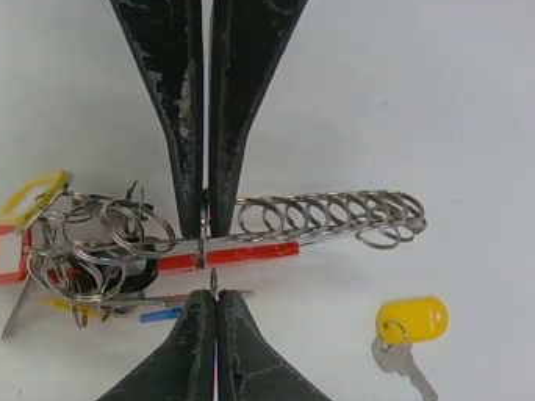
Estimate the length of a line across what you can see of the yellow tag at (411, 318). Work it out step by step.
Actual size ~ 2.2 cm
Edges: (409, 299), (415, 341)
Size in pixels = sqrt((415 - 409)**2 + (341 - 299)**2) = 42 px
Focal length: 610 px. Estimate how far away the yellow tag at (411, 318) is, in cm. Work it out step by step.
Depth = focal length * actual size / size in pixels = 610 * 2.2 / 42 = 32.0 cm
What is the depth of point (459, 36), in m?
0.356
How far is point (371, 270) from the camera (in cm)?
31.6
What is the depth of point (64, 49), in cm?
25.4
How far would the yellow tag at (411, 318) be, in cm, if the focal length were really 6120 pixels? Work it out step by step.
Depth = focal length * actual size / size in pixels = 6120 * 2.2 / 42 = 320.6 cm
